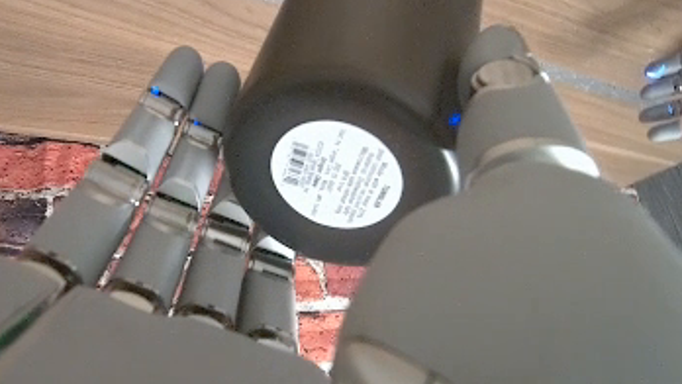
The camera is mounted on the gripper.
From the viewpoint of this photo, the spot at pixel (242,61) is 43.7 cm away.
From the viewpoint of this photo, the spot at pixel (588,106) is 66.5 cm away.
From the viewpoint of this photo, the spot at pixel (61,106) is 43.0 cm away.
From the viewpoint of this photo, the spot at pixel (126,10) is 35.2 cm away.
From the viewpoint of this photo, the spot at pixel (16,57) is 36.4 cm away.
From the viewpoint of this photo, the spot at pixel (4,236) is 41.3 cm away.
